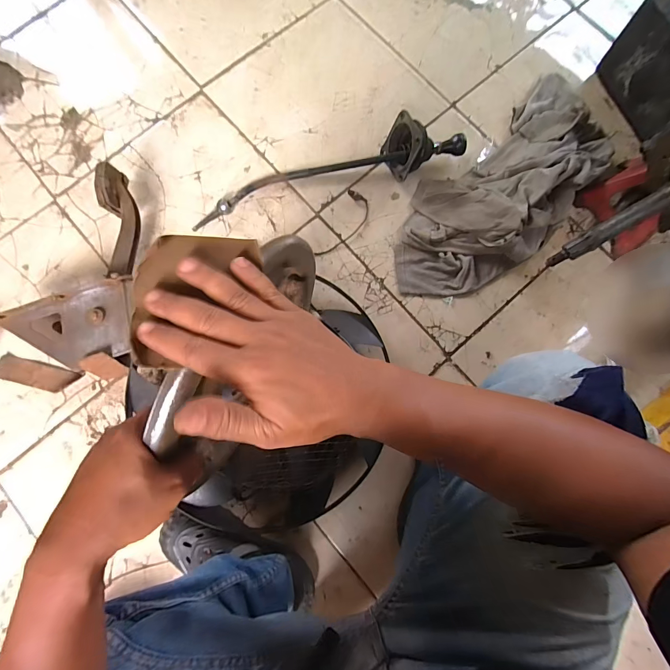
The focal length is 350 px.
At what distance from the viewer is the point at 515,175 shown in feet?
2.351

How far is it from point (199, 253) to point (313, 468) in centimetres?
40.9

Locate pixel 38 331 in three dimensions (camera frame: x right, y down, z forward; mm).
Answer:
(-534, -6, 627)

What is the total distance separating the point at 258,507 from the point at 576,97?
106.4cm

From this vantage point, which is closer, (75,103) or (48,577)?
(48,577)

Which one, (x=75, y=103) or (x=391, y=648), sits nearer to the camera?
(x=391, y=648)

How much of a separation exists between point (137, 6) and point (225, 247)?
90.1cm

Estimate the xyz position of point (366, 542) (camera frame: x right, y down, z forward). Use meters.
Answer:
(0.058, 0.377, 0.633)

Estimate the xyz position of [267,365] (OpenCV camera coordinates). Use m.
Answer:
(-0.044, 0.020, 0.225)

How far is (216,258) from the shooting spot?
272mm

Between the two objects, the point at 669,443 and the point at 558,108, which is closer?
the point at 669,443

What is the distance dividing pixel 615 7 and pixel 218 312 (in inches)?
45.28

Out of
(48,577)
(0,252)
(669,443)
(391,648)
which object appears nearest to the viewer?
(48,577)

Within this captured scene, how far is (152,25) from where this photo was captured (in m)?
0.767

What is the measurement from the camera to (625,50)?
26.97 inches

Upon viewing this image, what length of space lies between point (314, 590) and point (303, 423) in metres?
0.557

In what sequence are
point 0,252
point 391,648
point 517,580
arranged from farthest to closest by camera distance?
point 0,252
point 391,648
point 517,580

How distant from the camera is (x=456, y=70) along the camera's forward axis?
30.29 inches

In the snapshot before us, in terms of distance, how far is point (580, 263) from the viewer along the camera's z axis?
716mm

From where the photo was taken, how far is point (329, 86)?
2.519 feet

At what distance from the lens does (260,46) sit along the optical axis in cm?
77.1

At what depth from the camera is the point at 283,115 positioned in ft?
2.484

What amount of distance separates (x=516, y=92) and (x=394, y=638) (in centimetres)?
98.4
